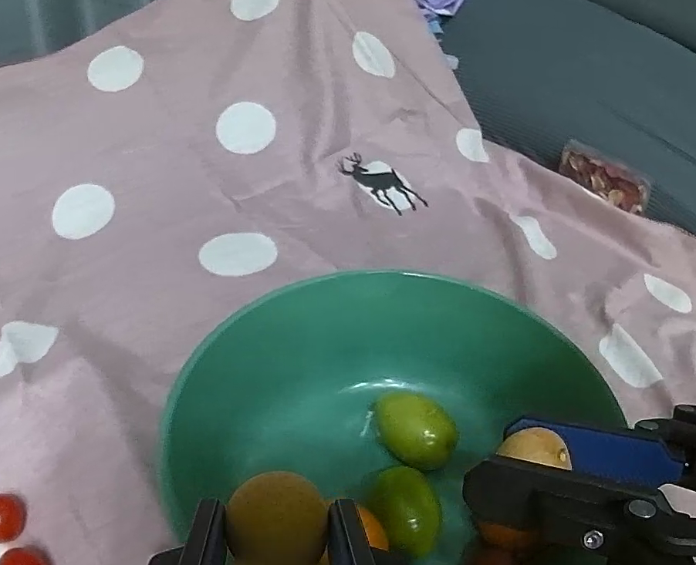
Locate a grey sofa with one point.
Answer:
(631, 57)

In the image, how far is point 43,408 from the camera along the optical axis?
235mm

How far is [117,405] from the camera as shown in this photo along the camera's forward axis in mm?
237

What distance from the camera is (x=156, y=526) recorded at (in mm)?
179

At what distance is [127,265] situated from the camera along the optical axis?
0.392 metres

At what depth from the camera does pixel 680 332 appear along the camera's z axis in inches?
15.87

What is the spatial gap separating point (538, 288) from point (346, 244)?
178mm

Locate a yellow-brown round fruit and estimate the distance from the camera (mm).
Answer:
(276, 543), 96 mm

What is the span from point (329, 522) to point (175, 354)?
0.234 metres

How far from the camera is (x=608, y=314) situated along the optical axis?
39.1 centimetres

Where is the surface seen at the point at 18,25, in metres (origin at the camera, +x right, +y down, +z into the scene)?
(-0.597, -0.561, 0.675)

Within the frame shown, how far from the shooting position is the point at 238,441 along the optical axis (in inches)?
9.10

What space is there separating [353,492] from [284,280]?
0.194 meters

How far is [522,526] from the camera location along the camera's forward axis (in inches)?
4.02

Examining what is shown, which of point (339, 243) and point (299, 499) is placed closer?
point (299, 499)

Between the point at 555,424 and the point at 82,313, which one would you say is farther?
the point at 82,313

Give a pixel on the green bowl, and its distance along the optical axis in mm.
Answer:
(361, 284), 265 mm

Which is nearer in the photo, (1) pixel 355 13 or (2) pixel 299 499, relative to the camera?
(2) pixel 299 499

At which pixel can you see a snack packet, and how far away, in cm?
(604, 176), 53.4 cm

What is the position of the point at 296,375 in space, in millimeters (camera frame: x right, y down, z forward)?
(-29, 52, 261)

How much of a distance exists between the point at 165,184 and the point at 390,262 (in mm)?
248
